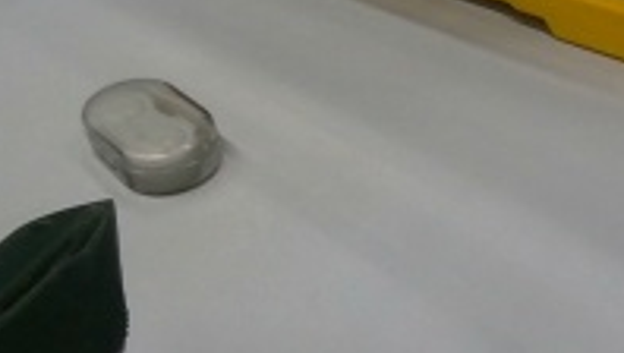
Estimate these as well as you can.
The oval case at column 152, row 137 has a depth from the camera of 26.4 centimeters.
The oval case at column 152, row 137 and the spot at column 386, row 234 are 9.6 centimeters apart.
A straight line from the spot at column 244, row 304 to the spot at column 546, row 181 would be 12.4 centimeters long.
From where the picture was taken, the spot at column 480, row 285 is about 21.9 centimeters away.
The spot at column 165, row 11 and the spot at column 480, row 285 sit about 25.9 centimeters from each other.
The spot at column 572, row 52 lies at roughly 33.2 centimeters from the camera.
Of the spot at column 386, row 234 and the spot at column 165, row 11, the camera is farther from the spot at column 165, row 11.
